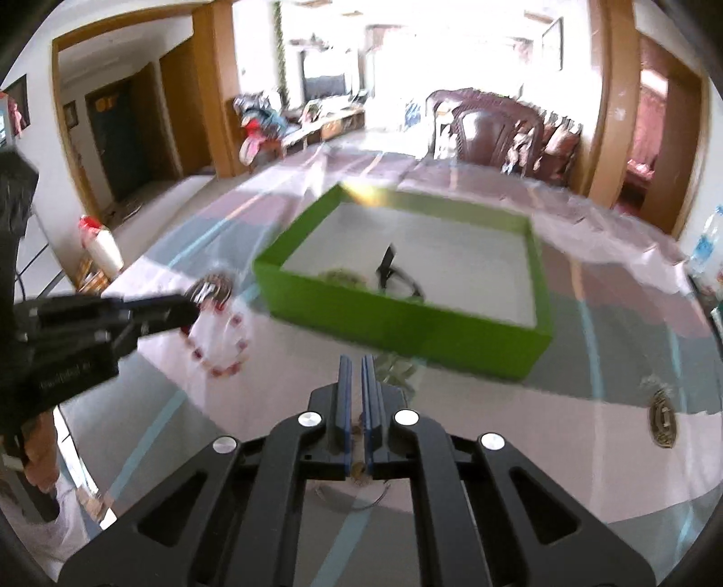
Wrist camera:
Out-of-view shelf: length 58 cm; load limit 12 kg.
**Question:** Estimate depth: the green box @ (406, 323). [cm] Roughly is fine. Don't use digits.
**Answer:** Twenty-two centimetres.

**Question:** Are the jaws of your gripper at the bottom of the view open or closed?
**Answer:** Nearly closed, with a narrow gap.

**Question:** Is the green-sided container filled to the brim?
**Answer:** No, it's mostly empty.

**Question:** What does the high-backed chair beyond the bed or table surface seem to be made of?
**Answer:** It seems to be made of dark, polished wood.

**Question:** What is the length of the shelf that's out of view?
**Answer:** The shelf is 58 cm long.

